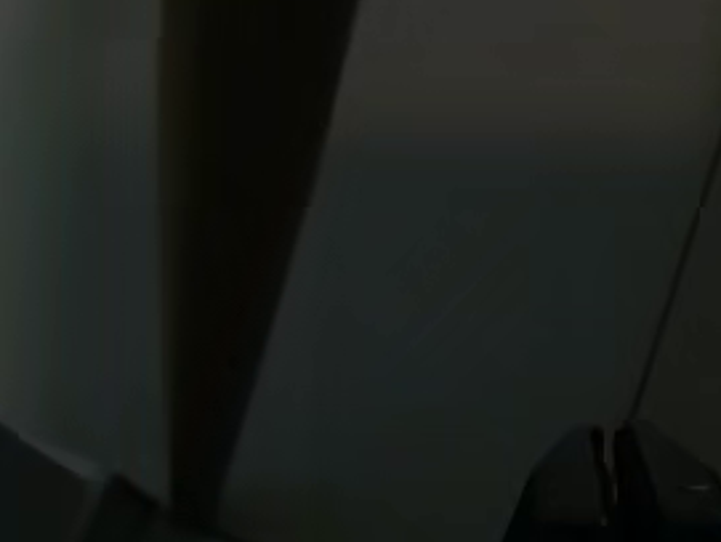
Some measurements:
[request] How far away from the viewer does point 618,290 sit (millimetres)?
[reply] Close to 708 millimetres.
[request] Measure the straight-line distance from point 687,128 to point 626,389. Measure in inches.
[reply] About 8.2 inches.
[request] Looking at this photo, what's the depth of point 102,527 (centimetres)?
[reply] Close to 58.3 centimetres.
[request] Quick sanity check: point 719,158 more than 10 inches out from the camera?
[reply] Yes.
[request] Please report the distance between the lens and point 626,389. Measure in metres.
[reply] Around 0.681 metres.
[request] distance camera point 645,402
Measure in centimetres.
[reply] It's roughly 67.7 centimetres from the lens.
